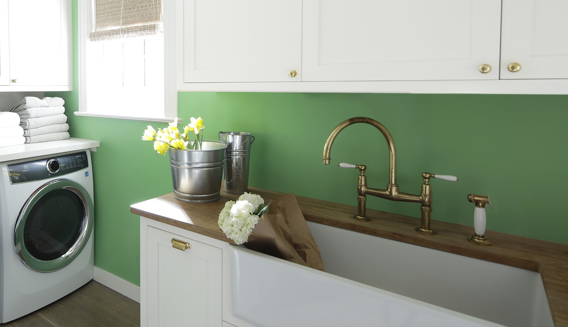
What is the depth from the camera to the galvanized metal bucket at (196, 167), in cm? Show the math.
Edge pixels: (204, 140), (203, 202)
Actual span across the view ~ 26.9 cm
Span in pixels = sqrt((204 - 203)**2 + (202 - 140)**2) = 62 px
Focal length ~ 370 px
Distance = focal length * actual span / span in pixels = 370 * 26.9 / 62 = 160.5 cm
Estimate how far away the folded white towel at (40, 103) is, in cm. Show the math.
Edge pixels: (11, 109), (64, 101)
Actual span across the view ~ 35.5 cm
Span in pixels = sqrt((64 - 11)**2 + (109 - 101)**2) = 54 px
Distance = focal length * actual span / span in pixels = 370 * 35.5 / 54 = 243.2 cm
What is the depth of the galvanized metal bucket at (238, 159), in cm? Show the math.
Edge pixels: (236, 131), (235, 194)
Actual span across the view ~ 28.8 cm
Span in pixels = sqrt((236 - 235)**2 + (194 - 131)**2) = 63 px
Distance = focal length * actual span / span in pixels = 370 * 28.8 / 63 = 169.1 cm
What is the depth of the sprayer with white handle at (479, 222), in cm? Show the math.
Edge pixels: (479, 194), (479, 244)
Actual span across the view ~ 16.1 cm
Span in pixels = 244 - 194 = 50 px
Distance = focal length * actual span / span in pixels = 370 * 16.1 / 50 = 119.1 cm
